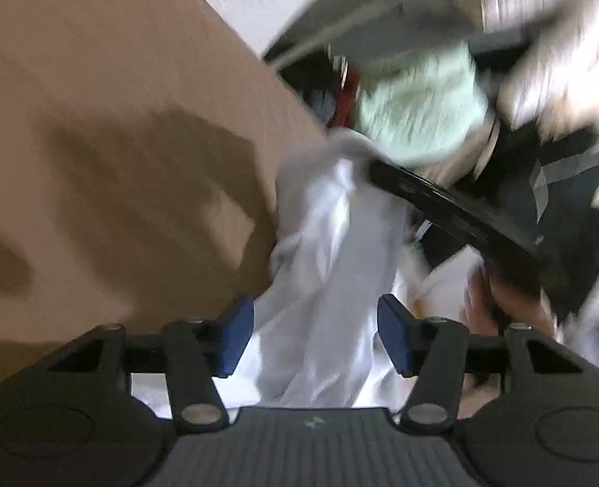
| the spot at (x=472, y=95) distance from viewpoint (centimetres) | 105.3 |
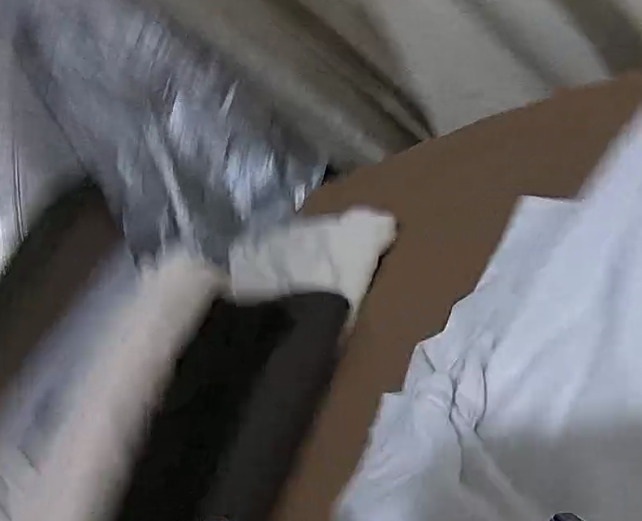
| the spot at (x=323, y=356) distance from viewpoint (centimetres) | 47.2 |
